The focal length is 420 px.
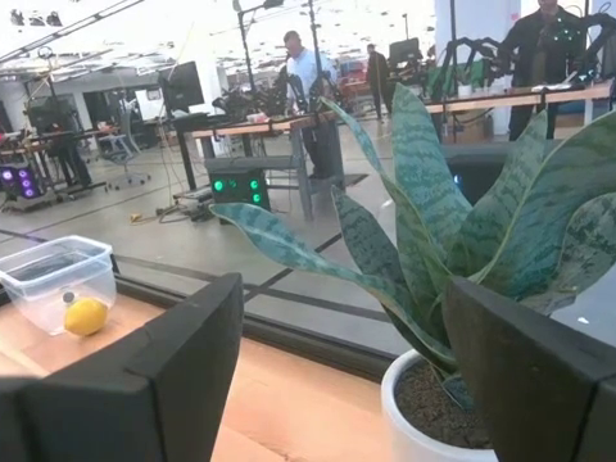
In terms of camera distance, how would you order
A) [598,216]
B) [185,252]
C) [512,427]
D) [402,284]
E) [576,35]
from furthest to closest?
[185,252], [576,35], [402,284], [598,216], [512,427]

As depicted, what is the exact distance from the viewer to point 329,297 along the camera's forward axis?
2.27 meters

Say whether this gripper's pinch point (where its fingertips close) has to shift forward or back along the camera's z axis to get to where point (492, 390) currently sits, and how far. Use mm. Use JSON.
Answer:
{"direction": "back", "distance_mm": 24}

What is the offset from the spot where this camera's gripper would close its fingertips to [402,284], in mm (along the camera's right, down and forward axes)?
(42, 12, 124)

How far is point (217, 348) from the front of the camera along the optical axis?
8.3cm

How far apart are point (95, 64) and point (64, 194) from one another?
1499mm

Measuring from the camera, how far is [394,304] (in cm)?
18.1

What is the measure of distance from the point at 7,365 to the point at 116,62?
4.78 m

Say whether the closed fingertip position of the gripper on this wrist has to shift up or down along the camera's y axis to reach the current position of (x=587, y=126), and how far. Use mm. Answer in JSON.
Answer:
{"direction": "up", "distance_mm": 44}

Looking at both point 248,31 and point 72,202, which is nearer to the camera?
point 248,31

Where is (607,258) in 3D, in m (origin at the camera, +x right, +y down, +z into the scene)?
(0.128, 0.012, 0.177)

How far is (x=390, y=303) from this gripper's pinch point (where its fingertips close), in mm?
77

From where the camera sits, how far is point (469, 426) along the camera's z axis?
0.21 m

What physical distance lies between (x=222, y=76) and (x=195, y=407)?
441.5cm

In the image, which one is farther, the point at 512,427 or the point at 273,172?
the point at 273,172

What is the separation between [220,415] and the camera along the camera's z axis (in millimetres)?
88

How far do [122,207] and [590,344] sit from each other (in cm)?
496.4

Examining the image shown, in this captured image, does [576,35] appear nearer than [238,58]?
Yes

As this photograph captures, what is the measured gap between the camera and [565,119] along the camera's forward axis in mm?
2535

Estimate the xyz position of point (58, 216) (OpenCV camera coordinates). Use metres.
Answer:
(-2.610, -0.155, 4.352)

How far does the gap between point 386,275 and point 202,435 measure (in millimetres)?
168

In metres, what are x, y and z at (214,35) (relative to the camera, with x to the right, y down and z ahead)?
(-0.959, -2.017, 4.286)

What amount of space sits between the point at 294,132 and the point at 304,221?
2.391 ft

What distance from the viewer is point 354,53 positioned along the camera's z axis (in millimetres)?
4110

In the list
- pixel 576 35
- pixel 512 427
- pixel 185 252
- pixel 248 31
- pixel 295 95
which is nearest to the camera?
pixel 512 427

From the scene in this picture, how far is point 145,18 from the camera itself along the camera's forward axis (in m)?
4.33

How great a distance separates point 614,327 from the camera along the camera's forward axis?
5.586ft
